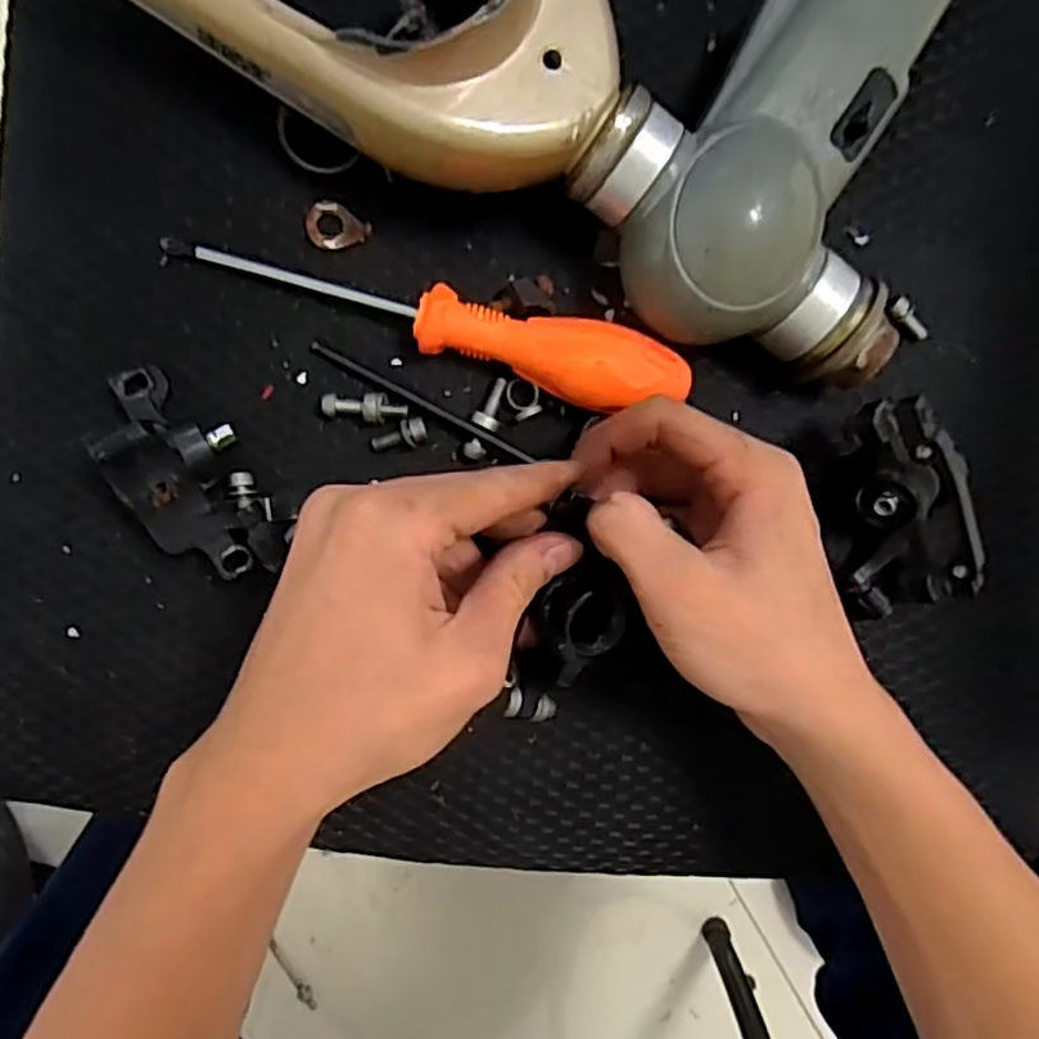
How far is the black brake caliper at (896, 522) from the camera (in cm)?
30.4
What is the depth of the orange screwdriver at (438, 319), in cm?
29.0
